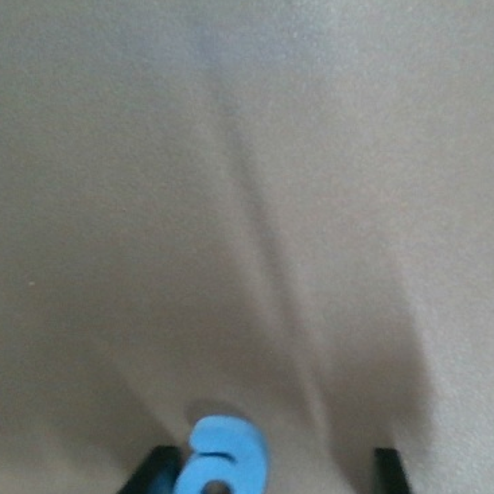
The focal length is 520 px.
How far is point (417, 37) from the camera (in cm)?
13.8
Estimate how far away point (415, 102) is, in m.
0.140
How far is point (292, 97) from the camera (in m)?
0.139
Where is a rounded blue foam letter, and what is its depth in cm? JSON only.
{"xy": [218, 490], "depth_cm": 15.2}
